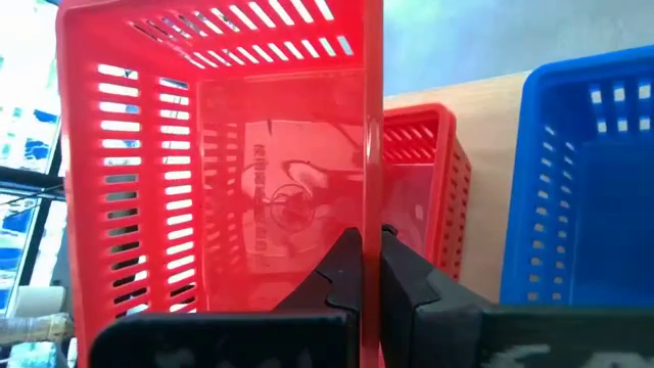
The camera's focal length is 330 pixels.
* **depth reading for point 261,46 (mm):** 158
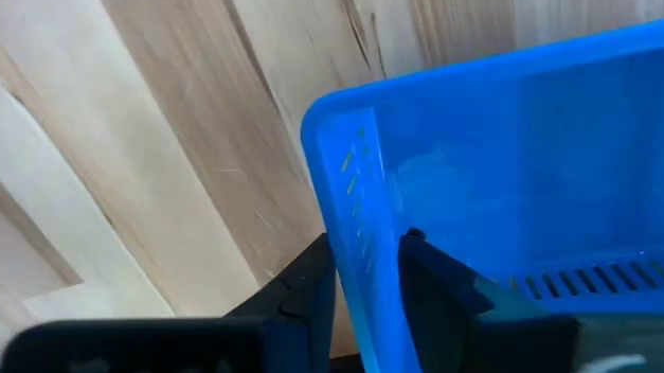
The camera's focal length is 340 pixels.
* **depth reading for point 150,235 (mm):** 156
